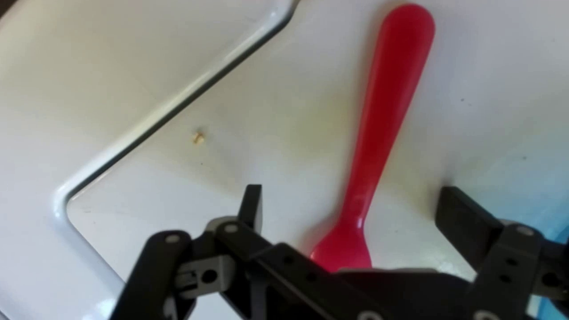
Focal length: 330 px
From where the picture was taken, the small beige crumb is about 16.4 centimeters away.
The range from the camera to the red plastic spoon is 13.6 centimeters.
